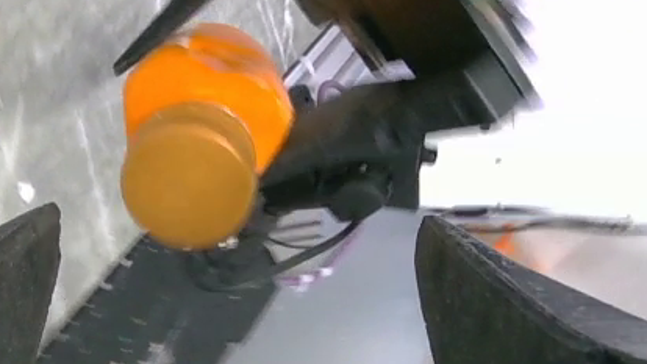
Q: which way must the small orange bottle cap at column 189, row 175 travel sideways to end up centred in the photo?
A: right
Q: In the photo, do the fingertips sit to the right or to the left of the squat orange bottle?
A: right
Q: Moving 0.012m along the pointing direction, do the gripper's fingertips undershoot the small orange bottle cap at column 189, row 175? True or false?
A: True.
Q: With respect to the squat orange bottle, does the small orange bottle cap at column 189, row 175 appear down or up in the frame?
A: down
